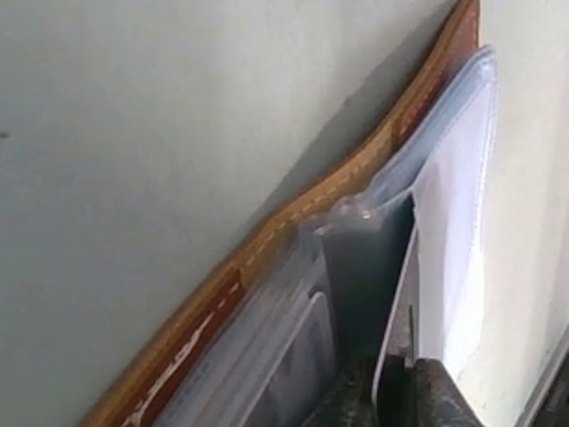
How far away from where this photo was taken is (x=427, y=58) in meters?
0.162

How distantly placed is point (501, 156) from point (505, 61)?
0.032m

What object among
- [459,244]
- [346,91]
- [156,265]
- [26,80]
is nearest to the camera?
[26,80]

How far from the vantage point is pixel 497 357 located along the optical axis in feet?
0.998

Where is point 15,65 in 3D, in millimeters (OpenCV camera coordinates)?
(-24, -13, 79)

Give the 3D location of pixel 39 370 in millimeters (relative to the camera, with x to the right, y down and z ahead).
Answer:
(-26, 17, 89)

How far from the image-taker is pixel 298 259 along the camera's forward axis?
0.127 meters

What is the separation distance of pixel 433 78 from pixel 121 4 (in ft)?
0.283

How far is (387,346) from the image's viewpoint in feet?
0.465

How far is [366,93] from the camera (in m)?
0.146

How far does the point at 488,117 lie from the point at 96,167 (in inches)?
4.52

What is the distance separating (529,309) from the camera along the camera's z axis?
341 mm

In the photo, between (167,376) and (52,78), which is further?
(167,376)

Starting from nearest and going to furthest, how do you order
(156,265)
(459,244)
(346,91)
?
1. (156,265)
2. (346,91)
3. (459,244)

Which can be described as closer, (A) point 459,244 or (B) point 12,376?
(B) point 12,376

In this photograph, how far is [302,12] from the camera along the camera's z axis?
0.121 meters

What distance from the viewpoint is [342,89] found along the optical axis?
138mm

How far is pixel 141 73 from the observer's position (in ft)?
0.308

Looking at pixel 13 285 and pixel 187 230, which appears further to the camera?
pixel 187 230

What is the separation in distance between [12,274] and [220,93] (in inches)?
1.49

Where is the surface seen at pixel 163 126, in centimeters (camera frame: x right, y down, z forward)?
(-1.4, -1.0, 9.9)

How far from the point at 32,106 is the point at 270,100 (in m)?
0.043

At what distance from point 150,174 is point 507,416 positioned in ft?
0.969
